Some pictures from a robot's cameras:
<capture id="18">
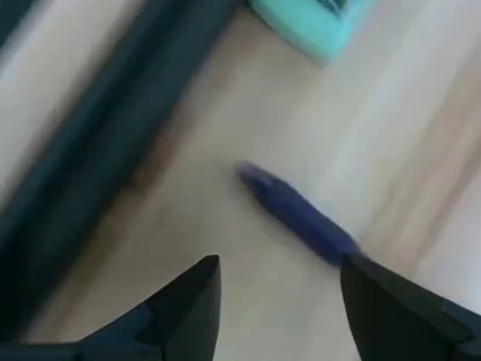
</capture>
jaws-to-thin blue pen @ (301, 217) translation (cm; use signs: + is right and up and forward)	+0.6, +1.7, +0.0
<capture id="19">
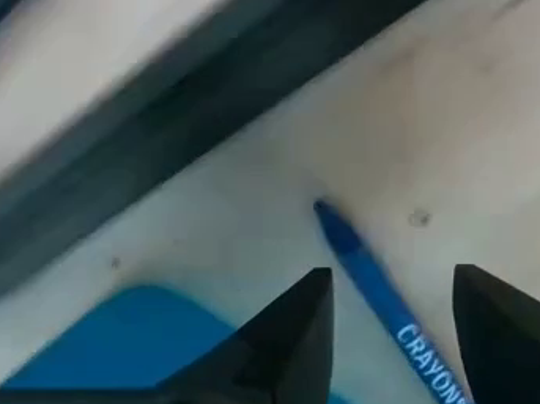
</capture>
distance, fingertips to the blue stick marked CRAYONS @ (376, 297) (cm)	1.2
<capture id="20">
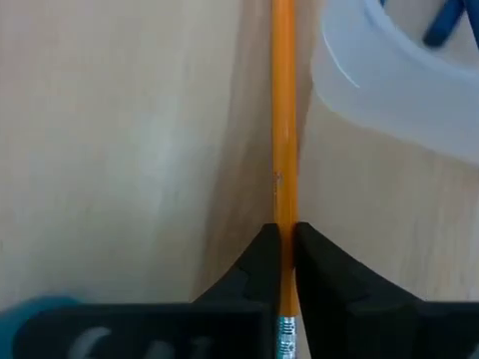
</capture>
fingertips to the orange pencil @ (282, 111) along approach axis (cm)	0.8
